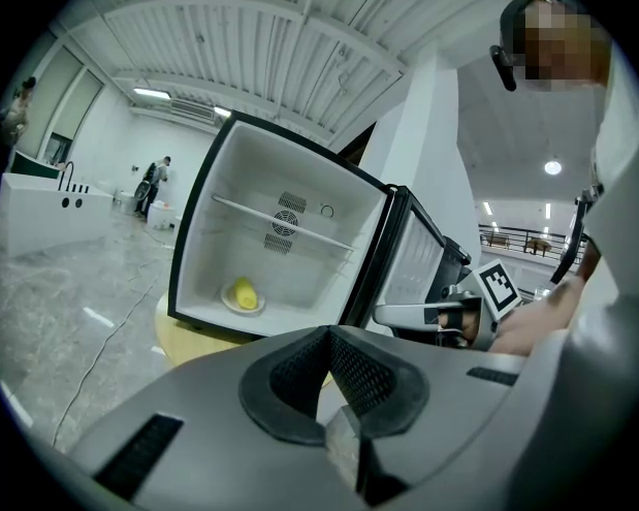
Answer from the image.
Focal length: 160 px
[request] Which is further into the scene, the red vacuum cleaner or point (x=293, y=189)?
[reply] I'd need a view that shows the red vacuum cleaner, and this one doesn't.
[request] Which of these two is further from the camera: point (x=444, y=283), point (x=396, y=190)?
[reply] Point (x=444, y=283)
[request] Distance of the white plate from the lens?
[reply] 37.5 cm
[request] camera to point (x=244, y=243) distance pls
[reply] 47.7 cm
